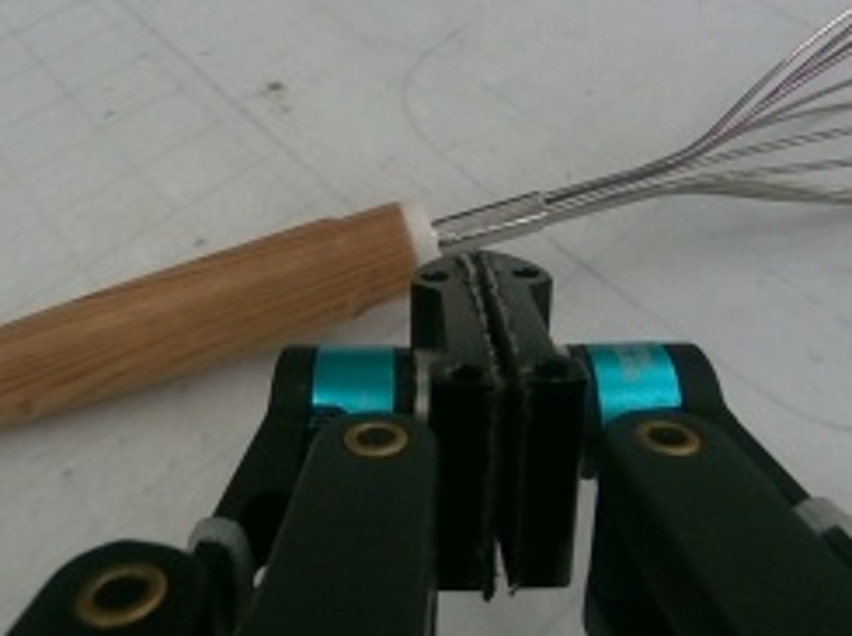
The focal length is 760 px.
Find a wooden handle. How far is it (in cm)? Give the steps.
Position in the image: (147, 331)
Opposite edges: (83, 297), (115, 393)
Span in the image = √((115 − 83)² + (393 − 297)²) = 101 px
True span ≈ 1.9 cm
Depth = focal length × true span ÷ span in the image = 760 × 1.9 ÷ 101 = 14.3 cm
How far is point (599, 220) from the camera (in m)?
0.16
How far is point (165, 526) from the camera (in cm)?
13.0
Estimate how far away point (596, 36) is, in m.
0.20
